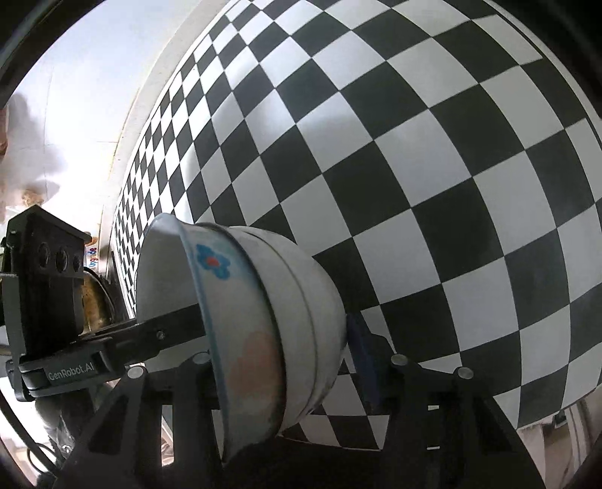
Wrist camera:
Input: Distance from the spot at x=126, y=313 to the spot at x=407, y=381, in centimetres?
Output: ~84.7 cm.
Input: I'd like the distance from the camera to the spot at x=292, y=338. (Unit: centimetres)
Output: ~7.9 cm.
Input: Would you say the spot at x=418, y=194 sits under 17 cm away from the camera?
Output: Yes.
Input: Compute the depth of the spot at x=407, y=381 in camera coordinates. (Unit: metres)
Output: ~0.064 m.
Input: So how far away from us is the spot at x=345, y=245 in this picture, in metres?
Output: ~0.137 m.
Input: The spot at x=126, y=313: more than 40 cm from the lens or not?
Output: Yes.
